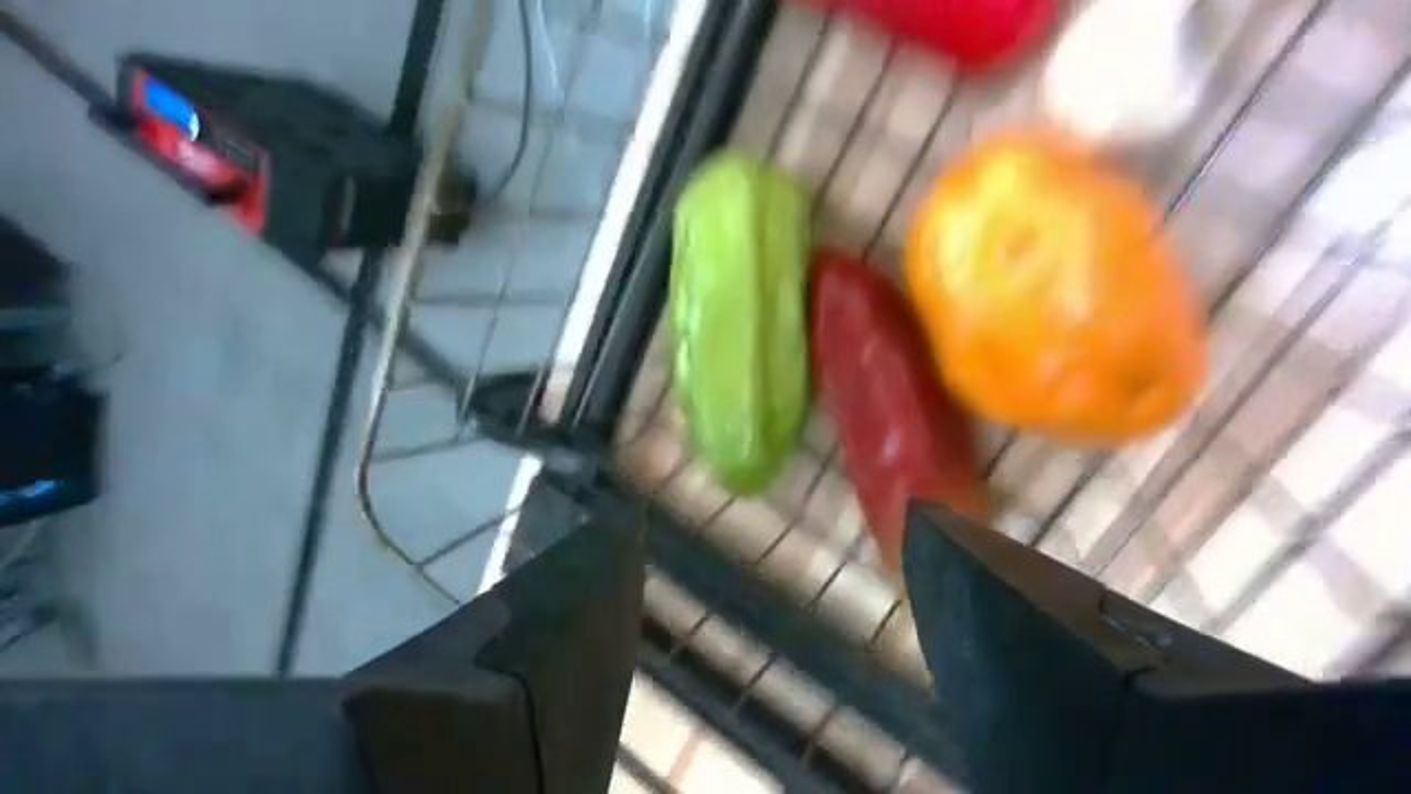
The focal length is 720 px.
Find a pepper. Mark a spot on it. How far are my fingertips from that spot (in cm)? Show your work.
Where the fingertips would meet: at (777, 528), depth ≈ 11.0 cm
Pepper: at (741, 208), depth ≈ 22.7 cm
Forward = object depth − fingertip depth = 22.7 − 11.0 = 11.7 cm
Right of the fingertips ≈ -0.1 cm
Down from the fingertips ≈ -8.1 cm
Total distance = √(forward² + right² + down²) = √(11.7² + (-0.1)² + (-8.1)²) = 14.2 cm
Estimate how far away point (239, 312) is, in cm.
184.3
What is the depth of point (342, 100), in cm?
143.3
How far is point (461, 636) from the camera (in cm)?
6.4
